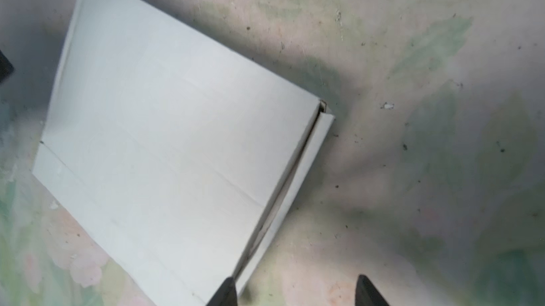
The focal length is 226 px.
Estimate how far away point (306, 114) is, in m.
0.113
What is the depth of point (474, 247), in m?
0.116
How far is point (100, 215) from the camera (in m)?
0.165
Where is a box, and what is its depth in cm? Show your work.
Pixel: (174, 130)
Edge pixels: (101, 247), (215, 41)
Size in pixels = √((215 - 101)² + (247 - 41)²) = 235 px
Actual size ≈ 16.0 cm
Depth = focal length · actual size / size in pixels = 226 · 16.0 / 235 = 15.4 cm
